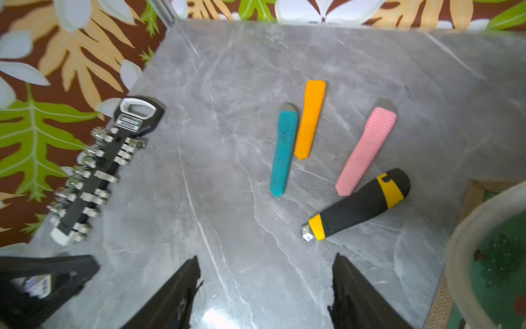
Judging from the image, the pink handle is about 6 inches long.
